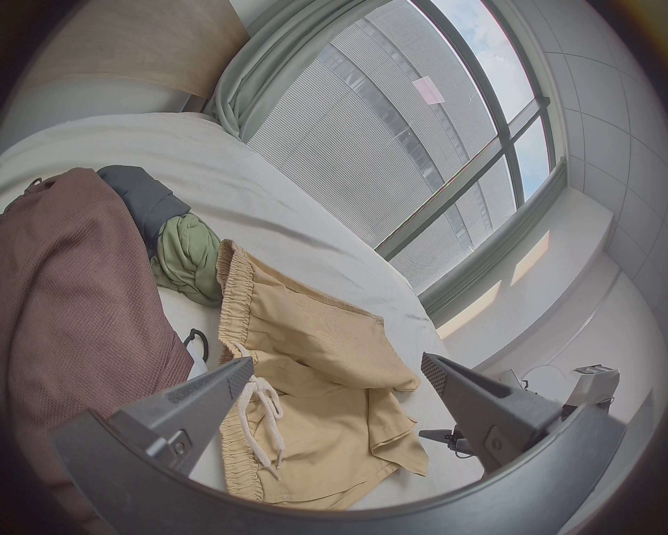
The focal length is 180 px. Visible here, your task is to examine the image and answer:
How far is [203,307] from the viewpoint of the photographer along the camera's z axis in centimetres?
19.0

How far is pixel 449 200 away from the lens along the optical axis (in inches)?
48.29

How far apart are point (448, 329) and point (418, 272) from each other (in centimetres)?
82.2

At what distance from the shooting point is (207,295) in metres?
0.191

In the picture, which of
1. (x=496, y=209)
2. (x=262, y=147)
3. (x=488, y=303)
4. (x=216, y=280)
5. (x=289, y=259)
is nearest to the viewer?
(x=216, y=280)

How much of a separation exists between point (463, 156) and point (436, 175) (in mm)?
323

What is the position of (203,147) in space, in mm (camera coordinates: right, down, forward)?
(-416, -385, 431)

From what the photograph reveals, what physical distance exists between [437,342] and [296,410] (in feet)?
3.429

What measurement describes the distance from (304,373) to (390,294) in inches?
27.78

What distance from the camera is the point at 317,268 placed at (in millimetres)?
471

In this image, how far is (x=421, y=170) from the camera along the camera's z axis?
3.921 feet

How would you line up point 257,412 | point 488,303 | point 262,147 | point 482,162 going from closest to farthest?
point 257,412, point 262,147, point 482,162, point 488,303

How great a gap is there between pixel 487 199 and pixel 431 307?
1253mm

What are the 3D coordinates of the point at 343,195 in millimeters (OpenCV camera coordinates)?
(74, -516, 1239)

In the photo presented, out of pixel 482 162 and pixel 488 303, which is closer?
pixel 482 162

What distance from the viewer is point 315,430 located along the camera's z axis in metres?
0.177

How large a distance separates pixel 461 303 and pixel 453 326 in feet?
0.916

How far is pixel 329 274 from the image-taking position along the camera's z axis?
1.637 feet

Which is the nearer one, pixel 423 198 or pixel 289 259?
pixel 289 259

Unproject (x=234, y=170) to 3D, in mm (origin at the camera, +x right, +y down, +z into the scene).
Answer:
(-317, -313, 493)

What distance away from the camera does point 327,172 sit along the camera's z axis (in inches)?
43.96

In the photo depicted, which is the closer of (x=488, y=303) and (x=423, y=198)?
(x=423, y=198)

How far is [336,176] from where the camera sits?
1.143 meters
